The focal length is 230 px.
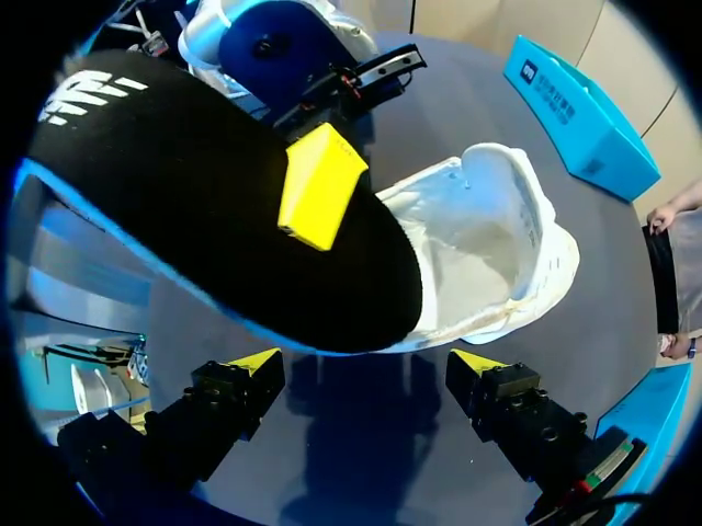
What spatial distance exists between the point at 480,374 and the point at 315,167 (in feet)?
0.339

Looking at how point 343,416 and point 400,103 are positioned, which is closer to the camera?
point 343,416

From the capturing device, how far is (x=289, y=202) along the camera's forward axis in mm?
67

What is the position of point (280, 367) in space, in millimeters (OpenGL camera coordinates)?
(-43, -49, -103)

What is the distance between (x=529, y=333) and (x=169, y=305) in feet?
1.354

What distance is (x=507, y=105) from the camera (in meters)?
0.302

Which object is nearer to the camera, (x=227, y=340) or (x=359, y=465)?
(x=359, y=465)

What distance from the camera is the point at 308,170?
0.226 ft

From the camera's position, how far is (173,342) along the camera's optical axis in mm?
190

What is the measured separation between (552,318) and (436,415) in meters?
0.169

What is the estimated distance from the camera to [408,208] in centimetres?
14.3

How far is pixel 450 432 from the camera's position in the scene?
16.9 centimetres

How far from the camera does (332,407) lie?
179mm

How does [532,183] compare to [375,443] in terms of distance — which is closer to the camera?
[532,183]

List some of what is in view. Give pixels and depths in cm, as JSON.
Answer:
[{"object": "black insole", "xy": [219, 197], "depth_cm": 4.9}]

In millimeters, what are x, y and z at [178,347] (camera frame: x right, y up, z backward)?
(-217, -90, -189)

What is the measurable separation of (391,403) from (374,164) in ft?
0.823

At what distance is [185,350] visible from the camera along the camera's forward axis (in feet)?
0.620
